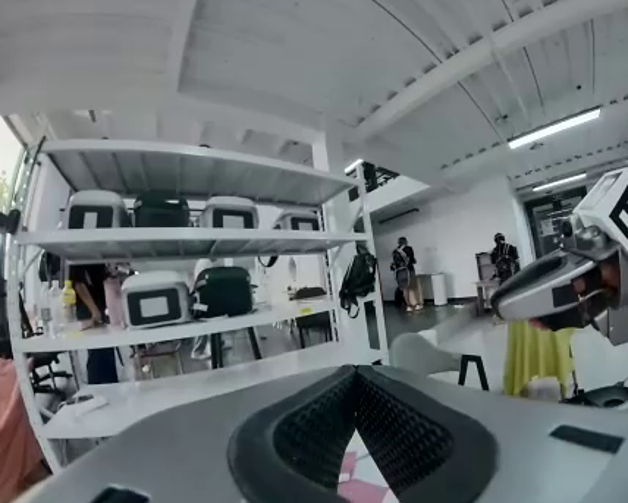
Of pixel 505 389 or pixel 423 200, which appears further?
pixel 423 200

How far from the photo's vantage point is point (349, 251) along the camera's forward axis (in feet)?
6.230

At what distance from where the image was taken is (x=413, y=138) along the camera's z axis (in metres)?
2.630

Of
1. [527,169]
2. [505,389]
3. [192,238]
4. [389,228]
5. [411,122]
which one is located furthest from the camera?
[389,228]

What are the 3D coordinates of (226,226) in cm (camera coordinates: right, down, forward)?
(-48.1, -13.7, 120.4)

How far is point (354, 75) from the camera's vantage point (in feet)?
5.477

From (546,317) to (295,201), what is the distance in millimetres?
1883

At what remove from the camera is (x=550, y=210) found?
3938 mm

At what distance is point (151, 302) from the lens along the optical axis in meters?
0.895

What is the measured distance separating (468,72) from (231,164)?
6.430 ft

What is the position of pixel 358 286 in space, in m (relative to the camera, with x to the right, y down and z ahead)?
(0.283, 0.227, 1.382)

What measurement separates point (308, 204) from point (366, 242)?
70.3cm

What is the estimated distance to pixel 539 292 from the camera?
0.139 meters

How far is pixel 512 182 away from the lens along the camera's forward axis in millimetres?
3727

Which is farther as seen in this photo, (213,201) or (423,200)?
(423,200)

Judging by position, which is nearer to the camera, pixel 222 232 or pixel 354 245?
pixel 222 232

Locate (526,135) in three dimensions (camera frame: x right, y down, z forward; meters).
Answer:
(2.393, -1.404, 1.694)

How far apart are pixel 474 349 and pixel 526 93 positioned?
3.234 m

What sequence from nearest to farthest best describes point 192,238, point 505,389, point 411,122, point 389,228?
point 192,238, point 505,389, point 411,122, point 389,228

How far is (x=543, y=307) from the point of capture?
5.32 inches

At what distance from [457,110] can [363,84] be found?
1.218 meters

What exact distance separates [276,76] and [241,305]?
1869 mm

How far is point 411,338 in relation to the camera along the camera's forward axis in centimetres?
111.1
